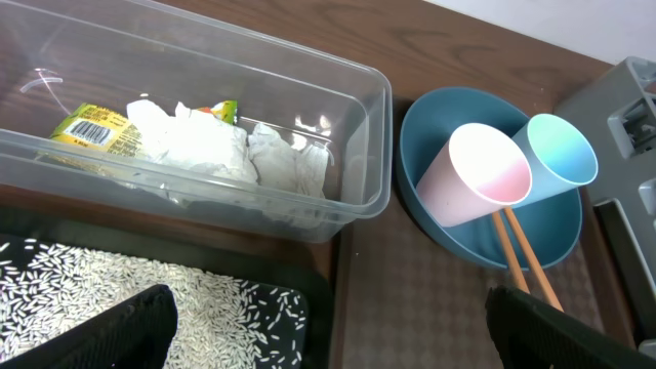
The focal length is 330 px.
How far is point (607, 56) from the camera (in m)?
0.59
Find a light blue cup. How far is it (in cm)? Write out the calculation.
Position in the image: (557, 148)
Edges: (533, 117), (559, 193)
Size in pixels = √((559 − 533)² + (193 − 117)²) = 80 px
Actual size ≈ 7.5 cm
Distance = focal length × actual size ÷ size in pixels = 330 × 7.5 ÷ 80 = 30.9 cm
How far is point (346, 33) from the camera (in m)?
0.44
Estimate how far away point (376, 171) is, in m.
0.24
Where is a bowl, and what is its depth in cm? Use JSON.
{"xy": [452, 107], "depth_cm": 37.6}
